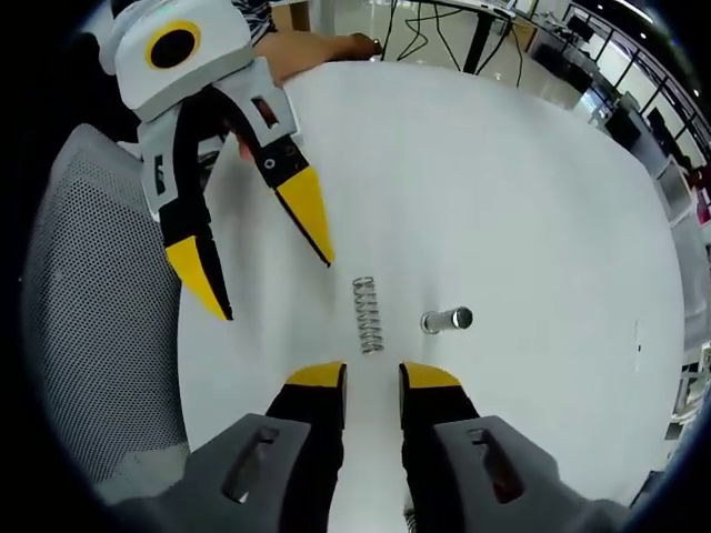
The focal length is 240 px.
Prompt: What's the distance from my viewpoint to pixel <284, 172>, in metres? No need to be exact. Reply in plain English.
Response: Pixel <284, 172> appears at a camera distance of 0.12 metres.

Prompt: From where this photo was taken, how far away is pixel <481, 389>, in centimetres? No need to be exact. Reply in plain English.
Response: Pixel <481, 389> lies at roughly 14 centimetres from the camera.

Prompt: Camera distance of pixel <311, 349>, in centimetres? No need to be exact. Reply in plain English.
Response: In this image, the depth of pixel <311, 349> is roughly 16 centimetres.

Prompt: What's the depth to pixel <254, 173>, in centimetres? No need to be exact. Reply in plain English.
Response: Seen from the camera, pixel <254, 173> lies at a depth of 20 centimetres.

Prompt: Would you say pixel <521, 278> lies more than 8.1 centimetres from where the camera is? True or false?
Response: true

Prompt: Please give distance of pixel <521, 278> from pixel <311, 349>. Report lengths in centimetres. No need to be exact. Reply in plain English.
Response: The distance separating pixel <521, 278> and pixel <311, 349> is roughly 18 centimetres.

